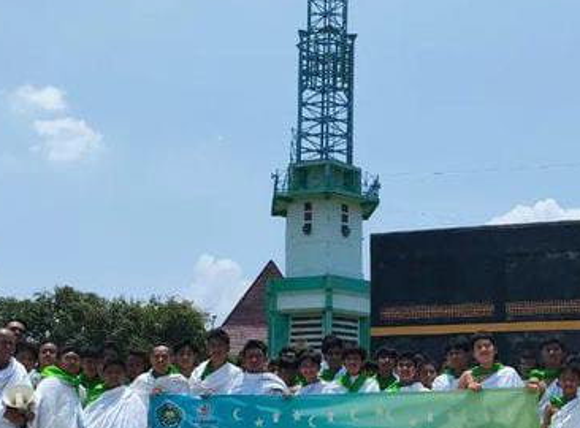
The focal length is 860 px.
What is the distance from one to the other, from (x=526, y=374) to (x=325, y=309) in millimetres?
27856

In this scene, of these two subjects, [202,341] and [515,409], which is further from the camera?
[202,341]

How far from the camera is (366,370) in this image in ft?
26.5

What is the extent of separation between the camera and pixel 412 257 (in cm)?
1849

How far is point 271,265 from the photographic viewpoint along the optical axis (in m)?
53.1

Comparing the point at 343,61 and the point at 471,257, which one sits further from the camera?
the point at 343,61

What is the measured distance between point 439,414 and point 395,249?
1193cm

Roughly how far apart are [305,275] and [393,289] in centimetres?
2011

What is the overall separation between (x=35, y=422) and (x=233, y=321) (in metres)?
44.6

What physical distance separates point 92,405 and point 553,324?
1190cm

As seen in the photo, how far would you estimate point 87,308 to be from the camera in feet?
122

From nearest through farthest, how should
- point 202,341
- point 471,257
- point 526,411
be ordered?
point 526,411
point 471,257
point 202,341

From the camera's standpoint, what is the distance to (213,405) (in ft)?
24.1

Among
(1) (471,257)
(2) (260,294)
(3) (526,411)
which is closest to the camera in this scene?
(3) (526,411)

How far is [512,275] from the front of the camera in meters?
17.6

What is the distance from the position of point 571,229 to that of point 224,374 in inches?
458

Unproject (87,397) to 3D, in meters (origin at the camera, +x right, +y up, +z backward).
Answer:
(-1.73, -1.57, -7.44)

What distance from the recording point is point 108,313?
37.2m

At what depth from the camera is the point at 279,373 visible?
26.1 feet

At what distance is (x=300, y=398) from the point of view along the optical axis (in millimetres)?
7188

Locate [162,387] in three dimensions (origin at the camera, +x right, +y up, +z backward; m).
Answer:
(-1.11, -1.52, -7.55)

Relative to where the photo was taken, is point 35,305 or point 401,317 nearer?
point 401,317

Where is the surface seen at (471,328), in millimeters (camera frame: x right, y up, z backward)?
(3749, -2373, -17543)
